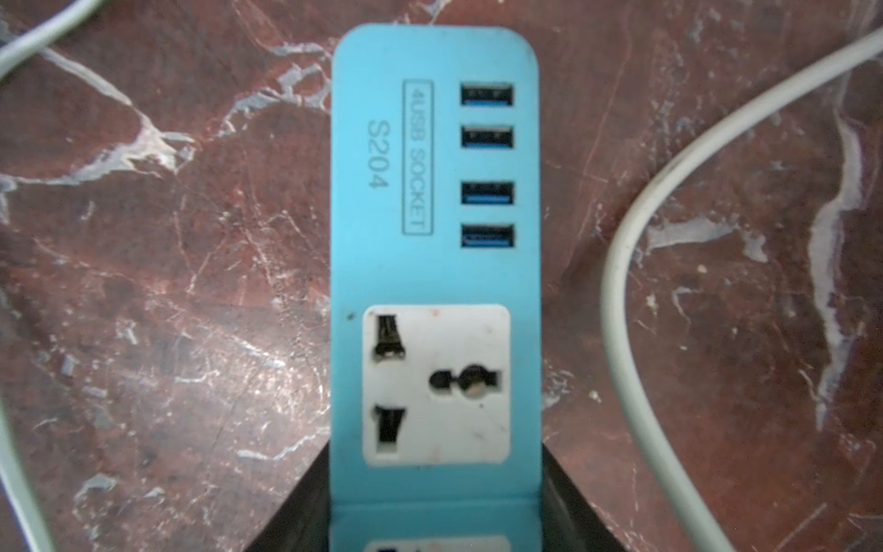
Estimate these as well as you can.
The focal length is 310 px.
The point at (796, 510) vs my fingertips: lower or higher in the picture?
In the picture, the point at (796, 510) appears lower than the fingertips.
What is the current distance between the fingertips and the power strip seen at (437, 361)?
Close to 41 millimetres.
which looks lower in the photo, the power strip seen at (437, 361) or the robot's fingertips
In the photo, the robot's fingertips appear lower than the power strip seen at (437, 361).
